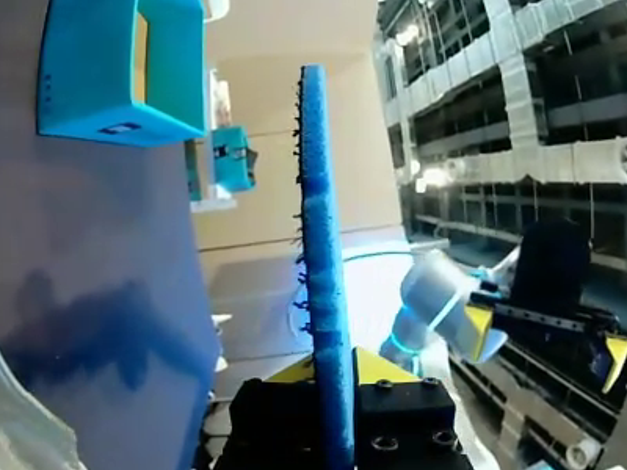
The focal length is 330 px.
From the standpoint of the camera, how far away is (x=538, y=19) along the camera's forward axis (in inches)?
106.37

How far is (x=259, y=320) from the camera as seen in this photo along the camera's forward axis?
2.231 metres

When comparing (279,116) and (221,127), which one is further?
(279,116)

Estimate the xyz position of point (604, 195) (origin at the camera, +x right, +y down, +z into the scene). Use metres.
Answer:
(3.521, -0.452, 2.870)

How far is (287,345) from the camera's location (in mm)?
2226

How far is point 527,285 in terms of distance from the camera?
240mm

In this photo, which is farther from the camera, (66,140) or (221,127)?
(221,127)

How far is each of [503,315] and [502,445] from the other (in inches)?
258.91

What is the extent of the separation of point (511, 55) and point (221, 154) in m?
4.113

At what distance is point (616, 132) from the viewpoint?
8.166 ft

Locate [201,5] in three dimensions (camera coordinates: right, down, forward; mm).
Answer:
(-252, -480, 553)

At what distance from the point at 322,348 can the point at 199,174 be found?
1.762m

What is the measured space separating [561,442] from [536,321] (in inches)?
217.57

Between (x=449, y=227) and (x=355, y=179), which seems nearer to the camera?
(x=355, y=179)

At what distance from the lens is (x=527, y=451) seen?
395.8 cm

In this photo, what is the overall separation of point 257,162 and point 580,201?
3929 millimetres

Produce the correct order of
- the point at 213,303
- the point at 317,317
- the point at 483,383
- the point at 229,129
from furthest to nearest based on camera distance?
the point at 483,383
the point at 213,303
the point at 229,129
the point at 317,317

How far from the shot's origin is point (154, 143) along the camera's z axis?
58.6 cm

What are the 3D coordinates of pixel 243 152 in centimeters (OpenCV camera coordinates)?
(-35.9, -41.3, 162.7)

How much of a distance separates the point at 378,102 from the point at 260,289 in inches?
66.44

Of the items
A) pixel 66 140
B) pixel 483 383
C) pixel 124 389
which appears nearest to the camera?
pixel 66 140

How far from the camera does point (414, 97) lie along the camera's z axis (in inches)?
238.42

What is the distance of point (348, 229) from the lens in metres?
2.365
